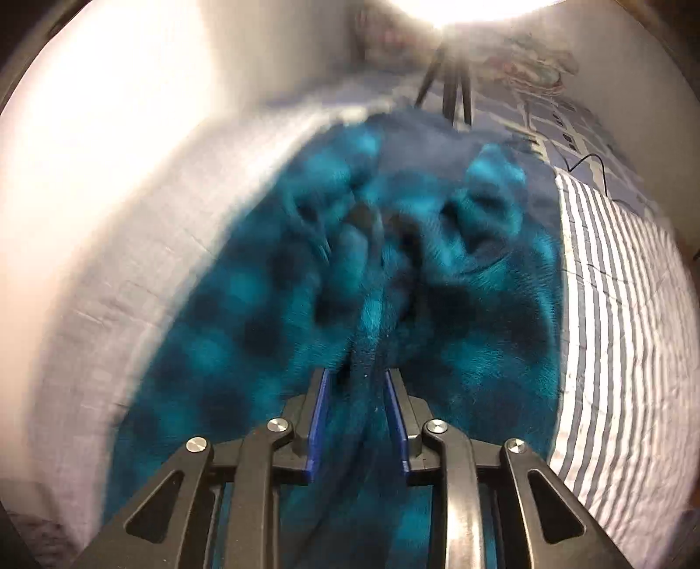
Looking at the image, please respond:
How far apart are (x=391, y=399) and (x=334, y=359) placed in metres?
0.066

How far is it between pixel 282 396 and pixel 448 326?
0.363ft

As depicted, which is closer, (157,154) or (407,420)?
(407,420)

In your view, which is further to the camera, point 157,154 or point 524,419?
point 157,154

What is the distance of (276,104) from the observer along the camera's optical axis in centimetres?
47.6

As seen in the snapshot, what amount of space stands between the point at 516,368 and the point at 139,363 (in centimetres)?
31.8

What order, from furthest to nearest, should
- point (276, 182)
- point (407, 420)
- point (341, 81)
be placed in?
point (341, 81)
point (276, 182)
point (407, 420)

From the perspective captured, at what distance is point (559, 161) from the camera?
0.311 metres

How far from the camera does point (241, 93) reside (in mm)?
459

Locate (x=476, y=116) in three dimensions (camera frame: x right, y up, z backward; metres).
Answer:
(0.252, 0.358, -0.393)

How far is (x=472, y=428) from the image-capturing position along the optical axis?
0.130m

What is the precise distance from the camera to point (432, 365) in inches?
5.95

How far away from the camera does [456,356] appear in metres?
0.150

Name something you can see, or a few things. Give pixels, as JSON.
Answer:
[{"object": "striped sheet", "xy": [613, 332]}, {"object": "bright glare", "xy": [473, 13]}]

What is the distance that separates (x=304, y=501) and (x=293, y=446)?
0.085 meters

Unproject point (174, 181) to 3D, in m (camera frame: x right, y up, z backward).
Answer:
(-0.294, 0.197, -0.351)

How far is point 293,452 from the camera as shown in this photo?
0.069 metres

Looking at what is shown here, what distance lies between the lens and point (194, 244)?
0.266 metres
